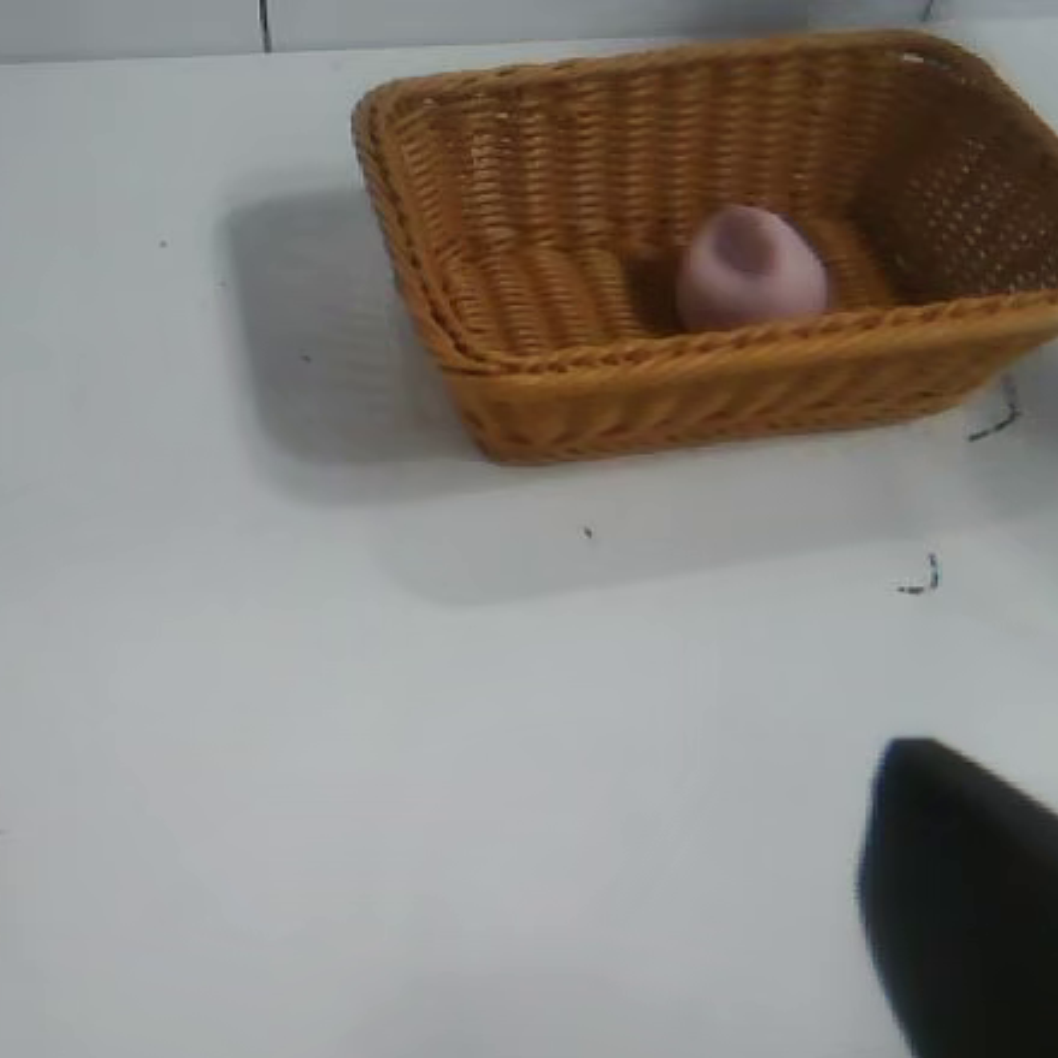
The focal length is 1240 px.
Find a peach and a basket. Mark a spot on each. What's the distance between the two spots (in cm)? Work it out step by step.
Peach: pixel (751, 263), depth: about 47.6 cm
Basket: pixel (736, 369), depth: about 40.5 cm
Offset in the image plane: about 5.5 cm
Depth offset = 47.6 - 40.5 = 7.1 cm
Straight-line distance = sqrt(offset in the image plane^2 + depth offset^2) = sqrt(5.5^2 + 7.1^2) = 9.0 cm
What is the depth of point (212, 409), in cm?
48.3
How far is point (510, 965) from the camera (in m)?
0.352
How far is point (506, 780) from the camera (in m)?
0.388
